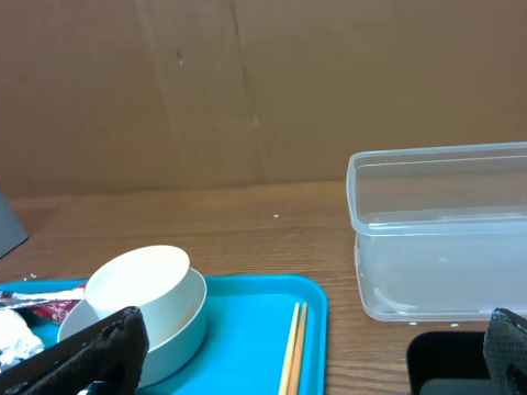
Which edge of the white cup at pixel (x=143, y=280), right or left as the camera sees it, should a person grab to hold it at the end farthest from the gripper? Return JSON.
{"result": "left"}
If the left and right halves of the photo were swapped, would the part of the small white dish at pixel (x=169, y=356) end up in the right half? Return JSON.
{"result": "yes"}
From the camera's view, to which side is the gripper displaced from the white cup, right or left? Return JSON.
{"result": "right"}
In a left-to-right mirrored copy of this picture, which half holds the part of the small white dish at pixel (x=169, y=356): right or left? Return JSON.
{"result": "right"}
